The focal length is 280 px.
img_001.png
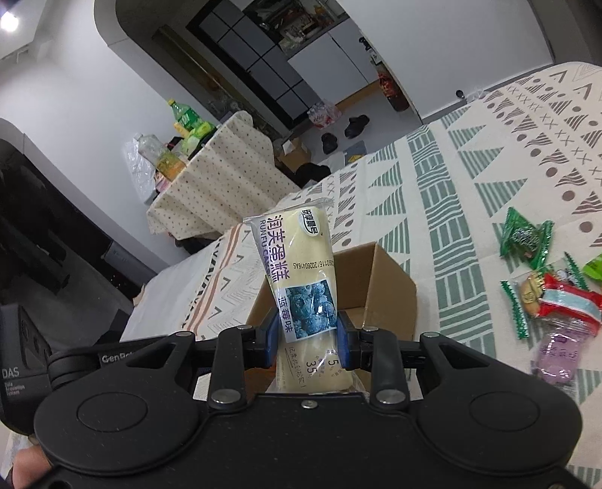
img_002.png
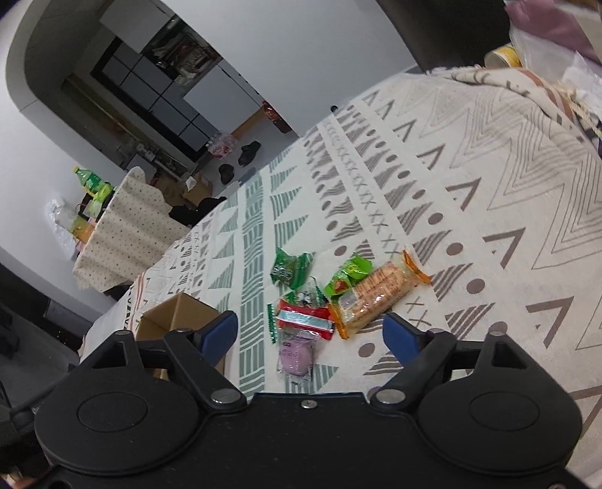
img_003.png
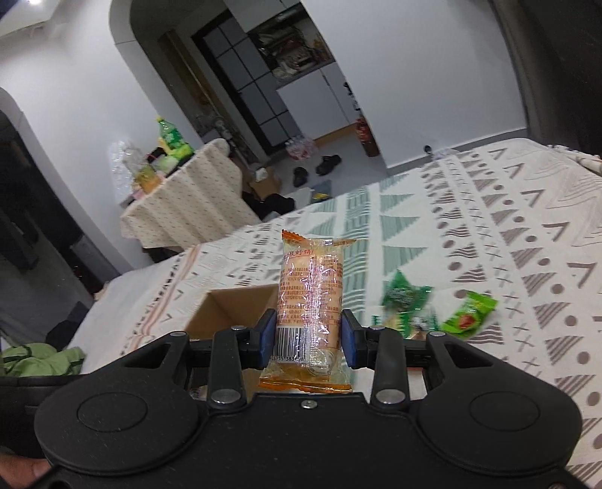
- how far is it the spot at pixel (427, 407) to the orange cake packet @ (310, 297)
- about 0.09 meters
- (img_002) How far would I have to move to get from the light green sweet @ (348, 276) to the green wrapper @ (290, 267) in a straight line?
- about 0.10 meters
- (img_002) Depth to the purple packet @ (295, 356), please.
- about 0.28 meters
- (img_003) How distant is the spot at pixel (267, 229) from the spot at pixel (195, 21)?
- about 3.35 meters
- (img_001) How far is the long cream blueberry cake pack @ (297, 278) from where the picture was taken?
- about 0.13 meters
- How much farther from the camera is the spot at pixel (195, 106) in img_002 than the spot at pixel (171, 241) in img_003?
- 1.29 meters
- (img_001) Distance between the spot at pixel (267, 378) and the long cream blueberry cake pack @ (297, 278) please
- about 0.21 meters
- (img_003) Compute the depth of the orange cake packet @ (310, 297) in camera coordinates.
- about 0.14 meters
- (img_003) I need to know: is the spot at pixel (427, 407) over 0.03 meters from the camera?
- yep
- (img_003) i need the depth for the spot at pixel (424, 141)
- about 1.39 meters
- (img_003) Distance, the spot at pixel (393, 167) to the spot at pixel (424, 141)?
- about 0.24 meters
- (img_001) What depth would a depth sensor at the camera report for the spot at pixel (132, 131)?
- about 1.55 meters
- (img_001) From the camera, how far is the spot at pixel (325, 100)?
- about 2.41 meters
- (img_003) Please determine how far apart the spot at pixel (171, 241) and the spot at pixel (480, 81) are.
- about 1.68 meters
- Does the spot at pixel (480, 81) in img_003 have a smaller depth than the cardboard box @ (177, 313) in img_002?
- nope
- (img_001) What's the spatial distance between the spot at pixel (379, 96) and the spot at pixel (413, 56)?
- about 1.06 meters
